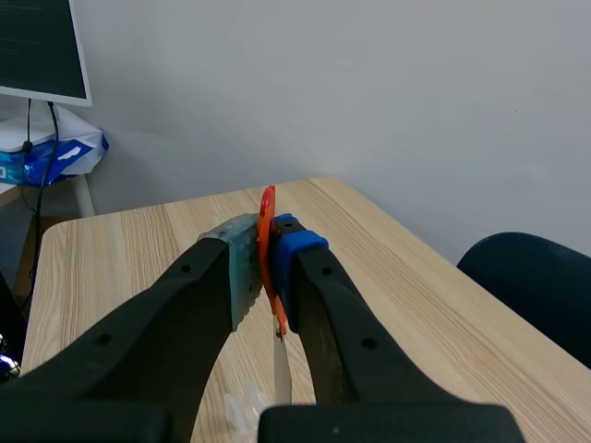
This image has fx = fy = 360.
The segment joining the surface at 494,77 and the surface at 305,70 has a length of 371 mm.
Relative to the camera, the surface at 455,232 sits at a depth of 877 mm.
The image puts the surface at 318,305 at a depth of 79 mm.
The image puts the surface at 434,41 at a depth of 679 mm.
